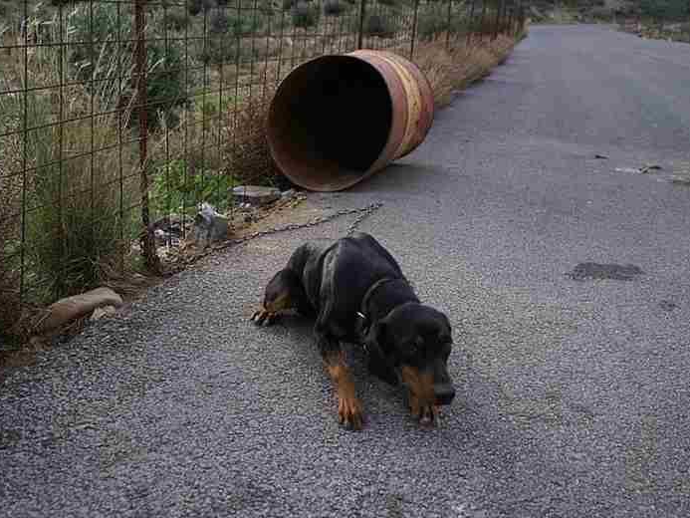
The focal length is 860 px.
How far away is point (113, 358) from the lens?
417 cm

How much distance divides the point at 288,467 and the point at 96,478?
2.35 feet

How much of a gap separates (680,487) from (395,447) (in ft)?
3.67

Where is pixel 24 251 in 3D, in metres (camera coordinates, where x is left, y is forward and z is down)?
(1.64, 4.42, -0.04)

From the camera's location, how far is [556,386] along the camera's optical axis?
4.18 m

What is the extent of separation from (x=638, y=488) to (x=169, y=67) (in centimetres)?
662

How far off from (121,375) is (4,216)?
95 centimetres

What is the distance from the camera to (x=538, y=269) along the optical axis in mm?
5986

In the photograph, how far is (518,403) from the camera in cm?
398

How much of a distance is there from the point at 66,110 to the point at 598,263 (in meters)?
3.81

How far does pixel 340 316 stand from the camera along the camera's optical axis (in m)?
4.02

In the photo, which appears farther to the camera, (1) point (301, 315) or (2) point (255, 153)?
(2) point (255, 153)

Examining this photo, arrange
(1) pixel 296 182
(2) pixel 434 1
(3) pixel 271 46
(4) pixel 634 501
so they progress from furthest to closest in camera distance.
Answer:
(2) pixel 434 1 > (3) pixel 271 46 > (1) pixel 296 182 > (4) pixel 634 501

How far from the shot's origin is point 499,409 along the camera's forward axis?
3.91 m

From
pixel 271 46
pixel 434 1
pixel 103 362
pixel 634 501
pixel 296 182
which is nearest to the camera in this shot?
pixel 634 501

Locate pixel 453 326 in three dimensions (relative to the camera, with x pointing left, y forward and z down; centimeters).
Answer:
(-61, 483, 38)

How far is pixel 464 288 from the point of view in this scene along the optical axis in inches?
216

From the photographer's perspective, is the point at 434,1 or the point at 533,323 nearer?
the point at 533,323

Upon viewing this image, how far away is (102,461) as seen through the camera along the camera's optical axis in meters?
3.30

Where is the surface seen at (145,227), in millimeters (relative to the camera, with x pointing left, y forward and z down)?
(1206, 5236, -190)

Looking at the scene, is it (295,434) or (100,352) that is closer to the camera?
(295,434)

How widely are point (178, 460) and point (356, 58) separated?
220 inches

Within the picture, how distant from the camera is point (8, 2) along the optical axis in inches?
335
